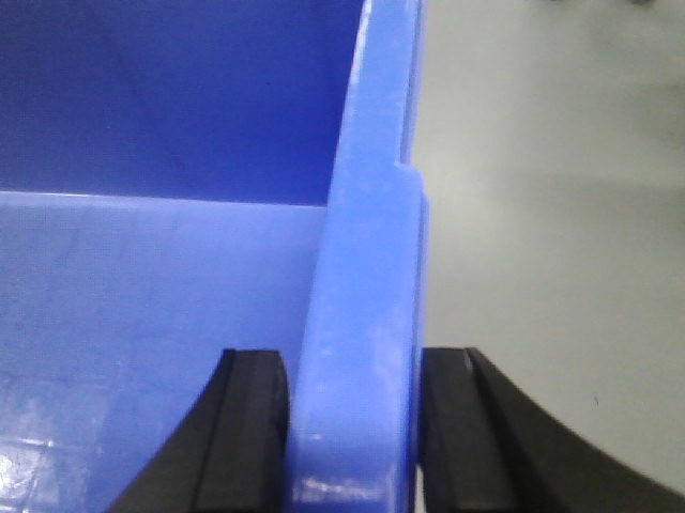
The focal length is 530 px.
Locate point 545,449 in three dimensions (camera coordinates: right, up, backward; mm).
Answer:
(29, -30, -75)

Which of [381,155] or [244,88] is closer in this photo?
[381,155]

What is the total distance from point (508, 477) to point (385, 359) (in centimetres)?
3.0

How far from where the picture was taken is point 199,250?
0.326 metres

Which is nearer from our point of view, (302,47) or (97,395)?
(302,47)

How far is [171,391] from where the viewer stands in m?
0.276

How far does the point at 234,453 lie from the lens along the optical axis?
3.08 inches

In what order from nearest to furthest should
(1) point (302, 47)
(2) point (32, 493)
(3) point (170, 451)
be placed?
(3) point (170, 451)
(1) point (302, 47)
(2) point (32, 493)

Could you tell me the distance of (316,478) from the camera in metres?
0.089

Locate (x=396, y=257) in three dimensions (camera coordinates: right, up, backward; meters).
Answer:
(0.012, -0.004, -0.115)

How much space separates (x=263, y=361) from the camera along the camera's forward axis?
0.334ft

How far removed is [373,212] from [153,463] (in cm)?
5.8

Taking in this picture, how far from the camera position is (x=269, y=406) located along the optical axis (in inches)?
3.55

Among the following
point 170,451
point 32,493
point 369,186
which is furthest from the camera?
point 32,493

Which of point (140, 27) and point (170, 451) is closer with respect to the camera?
point (170, 451)

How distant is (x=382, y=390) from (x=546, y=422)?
2.8 cm

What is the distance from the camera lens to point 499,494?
2.88 inches

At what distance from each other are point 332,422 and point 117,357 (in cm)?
22.5

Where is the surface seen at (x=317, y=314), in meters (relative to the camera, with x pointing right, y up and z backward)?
(-0.005, -0.015, -0.108)

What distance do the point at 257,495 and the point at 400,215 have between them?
5.8 centimetres

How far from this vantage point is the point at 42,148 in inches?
11.90

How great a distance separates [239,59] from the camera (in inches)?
8.64
